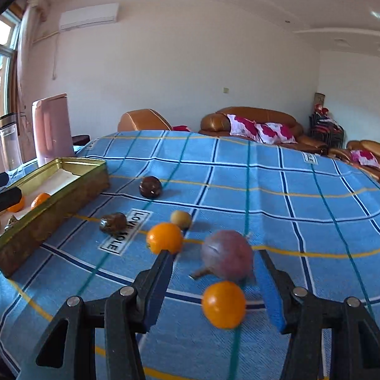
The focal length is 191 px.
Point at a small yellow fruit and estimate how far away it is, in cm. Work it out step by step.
Pixel: (181, 219)
Edges: (172, 212), (190, 225)
Apparent span = sqrt((190 - 172)^2 + (225 - 212)^2) = 22 px
Actual span: about 2.8 cm
Depth = focal length * actual span / apparent span = 191 * 2.8 / 22 = 24.3 cm
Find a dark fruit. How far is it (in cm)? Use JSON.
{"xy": [150, 186], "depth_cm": 30.7}
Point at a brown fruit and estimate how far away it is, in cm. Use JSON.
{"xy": [113, 222], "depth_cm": 21.2}
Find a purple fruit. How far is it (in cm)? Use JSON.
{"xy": [227, 259], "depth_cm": 15.9}
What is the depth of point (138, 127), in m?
1.25
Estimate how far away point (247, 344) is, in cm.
12.2
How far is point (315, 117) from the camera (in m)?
3.23
